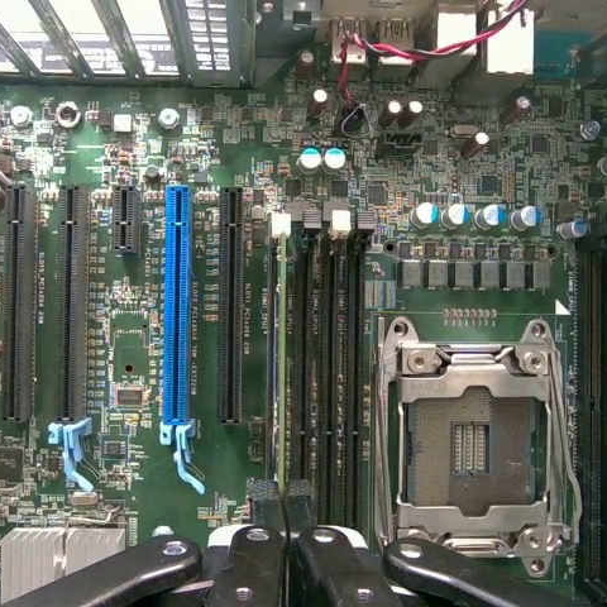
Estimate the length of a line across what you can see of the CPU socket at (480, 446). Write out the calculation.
Physical span ~ 7.8 cm
Edge pixels: (375, 445), (569, 448)
Apparent span = sqrt((569 - 375)**2 + (448 - 445)**2) = 194 px
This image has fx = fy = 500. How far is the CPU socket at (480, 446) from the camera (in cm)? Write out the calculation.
Depth = focal length * physical span / apparent span = 500 * 7.8 / 194 = 20.1 cm
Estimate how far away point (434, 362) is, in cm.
19.8
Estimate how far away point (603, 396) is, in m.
0.201
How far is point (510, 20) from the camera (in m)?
0.167
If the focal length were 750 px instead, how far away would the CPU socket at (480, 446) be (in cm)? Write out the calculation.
Depth = focal length * physical span / apparent span = 750 * 7.8 / 194 = 30.2 cm
